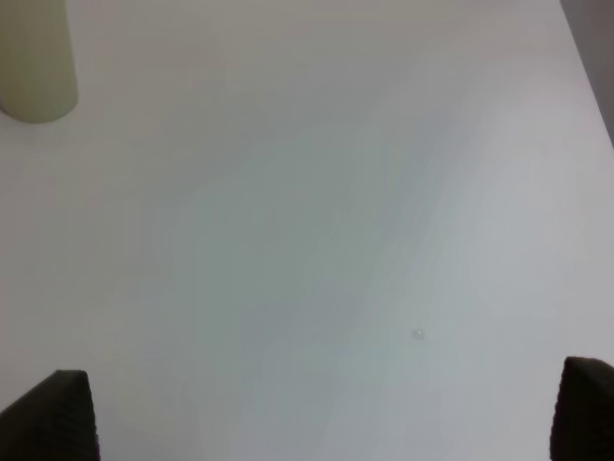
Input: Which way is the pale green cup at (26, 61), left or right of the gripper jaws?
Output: left
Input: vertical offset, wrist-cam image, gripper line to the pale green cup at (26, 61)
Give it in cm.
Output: 3.3 up
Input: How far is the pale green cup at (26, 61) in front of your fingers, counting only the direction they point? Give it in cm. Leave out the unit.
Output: 33.6
